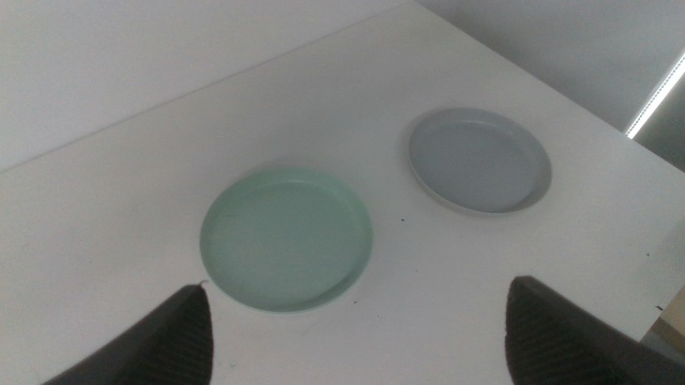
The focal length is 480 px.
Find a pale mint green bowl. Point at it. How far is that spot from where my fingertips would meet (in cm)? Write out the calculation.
Where the fingertips would meet: pixel (358, 318), depth ≈ 11.9 cm
Pale mint green bowl: pixel (286, 235), depth ≈ 56.1 cm
Ahead = object depth − fingertip depth = 56.1 − 11.9 = 44.2 cm
Right of the fingertips ≈ -6.9 cm
Down from the fingertips ≈ 1.9 cm
Total distance = √(ahead² + right² + down²) = √(44.2² + (-6.9)² + 1.9²) = 44.8 cm
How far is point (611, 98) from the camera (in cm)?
82.8
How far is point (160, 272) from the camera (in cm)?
52.4
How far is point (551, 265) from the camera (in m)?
0.56
